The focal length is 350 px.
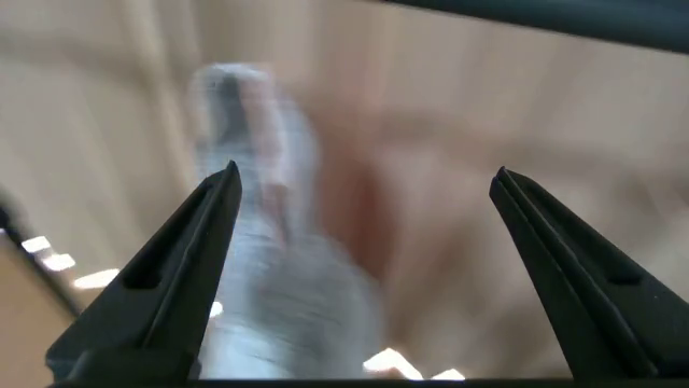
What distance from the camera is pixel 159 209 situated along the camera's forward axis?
696 mm

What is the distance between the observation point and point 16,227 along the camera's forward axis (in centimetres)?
81.6

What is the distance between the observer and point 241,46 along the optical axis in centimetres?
43.8

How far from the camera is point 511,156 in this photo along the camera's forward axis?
50.4cm

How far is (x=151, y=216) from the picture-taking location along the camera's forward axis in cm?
72.0
